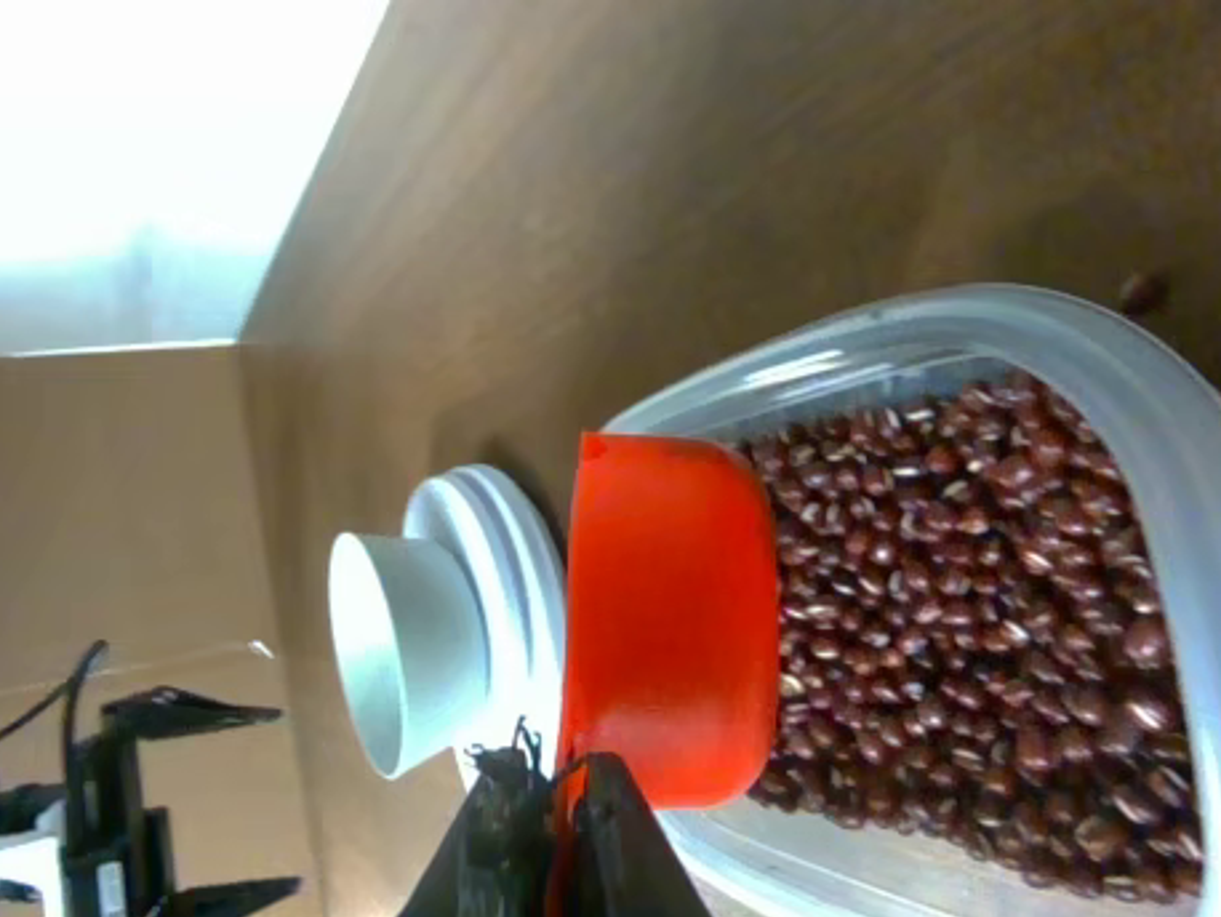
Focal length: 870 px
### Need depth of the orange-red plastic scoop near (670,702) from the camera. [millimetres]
Around 112 mm

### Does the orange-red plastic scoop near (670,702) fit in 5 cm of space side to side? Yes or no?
Yes

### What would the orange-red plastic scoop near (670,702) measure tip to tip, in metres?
Around 0.050 m

